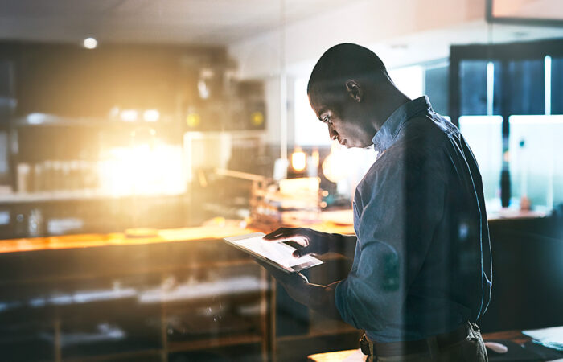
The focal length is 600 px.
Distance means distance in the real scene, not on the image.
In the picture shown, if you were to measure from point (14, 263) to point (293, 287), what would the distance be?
4.89 feet

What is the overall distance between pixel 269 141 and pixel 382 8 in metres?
0.78

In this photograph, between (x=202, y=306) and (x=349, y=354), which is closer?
(x=349, y=354)

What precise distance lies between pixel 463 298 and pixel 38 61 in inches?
74.4

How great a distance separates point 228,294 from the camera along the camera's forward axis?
2.96 meters

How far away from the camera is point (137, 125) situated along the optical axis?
9.22ft

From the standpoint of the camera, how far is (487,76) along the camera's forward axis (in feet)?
12.0

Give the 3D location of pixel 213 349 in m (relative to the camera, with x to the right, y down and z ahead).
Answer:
(-0.31, 0.77, 2.73)

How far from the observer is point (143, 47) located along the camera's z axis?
2508 millimetres

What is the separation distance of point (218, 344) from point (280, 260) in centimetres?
148

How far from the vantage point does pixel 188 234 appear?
2656 mm

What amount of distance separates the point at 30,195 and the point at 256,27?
43.6 inches

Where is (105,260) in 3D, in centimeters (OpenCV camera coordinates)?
(-78, 35, 264)

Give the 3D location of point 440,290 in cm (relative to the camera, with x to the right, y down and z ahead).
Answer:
(36, 25, 134)

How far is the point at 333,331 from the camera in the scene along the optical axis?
2432 mm

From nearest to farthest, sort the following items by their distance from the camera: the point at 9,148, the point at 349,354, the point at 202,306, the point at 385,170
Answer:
1. the point at 385,170
2. the point at 349,354
3. the point at 9,148
4. the point at 202,306

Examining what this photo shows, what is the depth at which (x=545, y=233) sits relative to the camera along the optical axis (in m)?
3.56

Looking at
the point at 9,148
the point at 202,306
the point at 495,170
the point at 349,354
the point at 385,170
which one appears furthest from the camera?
the point at 495,170

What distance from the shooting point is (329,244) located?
5.07ft

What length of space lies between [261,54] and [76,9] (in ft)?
2.32

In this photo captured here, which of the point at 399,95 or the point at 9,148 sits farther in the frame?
the point at 9,148

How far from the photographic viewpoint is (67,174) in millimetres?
2500

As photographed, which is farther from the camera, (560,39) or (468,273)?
(560,39)
